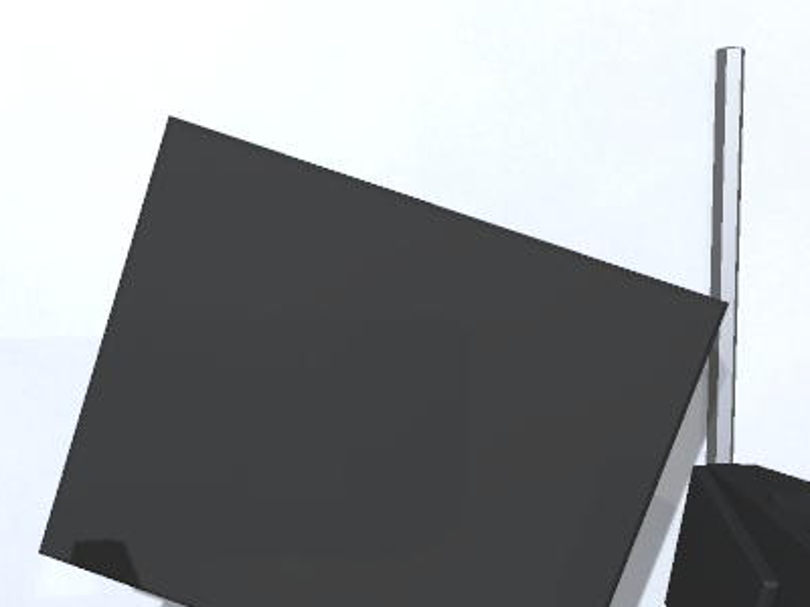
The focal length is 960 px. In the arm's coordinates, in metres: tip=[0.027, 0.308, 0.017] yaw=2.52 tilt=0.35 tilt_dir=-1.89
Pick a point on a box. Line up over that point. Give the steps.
Box: at (375, 425)
Spot straight below the gripper: (344, 477)
Offset right in the picture ~ 0.003 m
Offset up in the picture ~ 0.006 m
Picture right, in the arm's axes = (cos(yaw), sin(yaw)) = (cos(2.52), sin(2.52)) = (-0.813, 0.582)
Picture up, in the arm's axes = (-sin(yaw), cos(yaw)) = (-0.582, -0.813)
Move = offset right * picture right + offset up * picture up = 0.003 * (-0.813, 0.582) + 0.006 * (-0.582, -0.813) = (-0.006, -0.003) m
New position = tip + move = (0.027, 0.308) + (-0.006, -0.003) = (0.021, 0.305) m
Length of the move = sqrt((-0.006)**2 + (-0.003)**2) = 0.007 m
Already lined up (within 0.02 m)? 0.007 < 0.02, so yes
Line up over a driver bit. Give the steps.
Driver bit: at (725, 249)
Spot straight below the gripper: (344, 477)
Offset right in the picture ~ 0.047 m
Offset up in the picture ~ 0.026 m
Picture right, in the arm's axes = (cos(yaw), sin(yaw)) = (cos(2.52), sin(2.52)) = (-0.813, 0.582)
Picture up, in the arm's axes = (-sin(yaw), cos(yaw)) = (-0.582, -0.813)
Move = offset right * picture right + offset up * picture up = 0.047 * (-0.813, 0.582) + 0.026 * (-0.582, -0.813) = (-0.053, 0.006) m
New position = tip + move = (0.027, 0.308) + (-0.053, 0.006) = (-0.026, 0.314) m
Length of the move = sqrt((-0.053)**2 + 0.006**2) = 0.053 m
Already lined up (within 0.02 m)? 0.053 >= 0.02, so no
